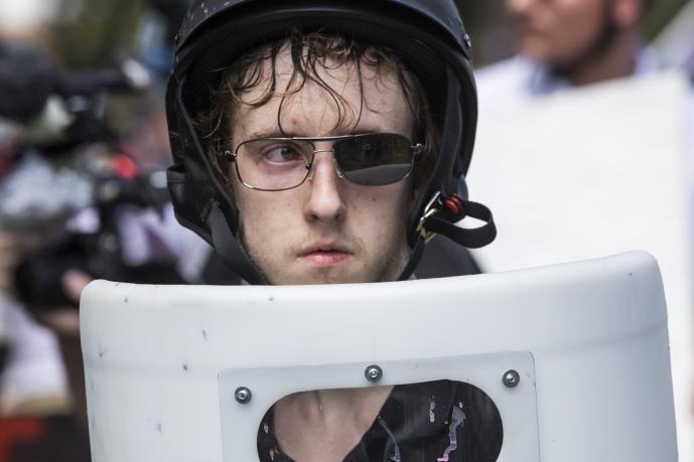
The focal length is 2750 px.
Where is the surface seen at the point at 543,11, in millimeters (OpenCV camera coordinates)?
(598, -668, 8371)

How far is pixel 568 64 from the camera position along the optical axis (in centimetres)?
825

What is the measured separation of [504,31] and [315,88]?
53.4 ft

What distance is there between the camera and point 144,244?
6.71 m

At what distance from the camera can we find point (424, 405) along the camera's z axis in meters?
3.20

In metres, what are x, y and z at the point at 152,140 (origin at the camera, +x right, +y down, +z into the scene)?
(-1.06, -0.49, 14.98)

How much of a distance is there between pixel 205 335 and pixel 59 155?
3502mm

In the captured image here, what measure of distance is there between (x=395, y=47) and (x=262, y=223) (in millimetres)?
345

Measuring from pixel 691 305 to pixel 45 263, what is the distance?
1.89m

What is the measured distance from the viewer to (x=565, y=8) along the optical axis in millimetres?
8356

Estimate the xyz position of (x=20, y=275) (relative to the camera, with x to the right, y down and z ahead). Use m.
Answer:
(-0.73, 0.10, 6.19)

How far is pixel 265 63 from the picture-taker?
4215 mm

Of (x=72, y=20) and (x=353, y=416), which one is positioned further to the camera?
(x=72, y=20)

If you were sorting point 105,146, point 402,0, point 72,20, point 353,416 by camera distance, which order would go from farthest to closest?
1. point 72,20
2. point 105,146
3. point 402,0
4. point 353,416

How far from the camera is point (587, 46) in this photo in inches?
327

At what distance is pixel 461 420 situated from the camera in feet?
10.6

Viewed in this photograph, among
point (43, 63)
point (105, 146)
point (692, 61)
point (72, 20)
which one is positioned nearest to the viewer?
point (105, 146)

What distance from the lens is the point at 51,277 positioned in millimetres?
6099

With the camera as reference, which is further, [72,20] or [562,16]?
[72,20]

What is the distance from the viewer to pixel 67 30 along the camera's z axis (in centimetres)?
4690

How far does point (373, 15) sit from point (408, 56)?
224mm

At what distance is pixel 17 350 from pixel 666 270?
434 centimetres

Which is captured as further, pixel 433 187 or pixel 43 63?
pixel 43 63
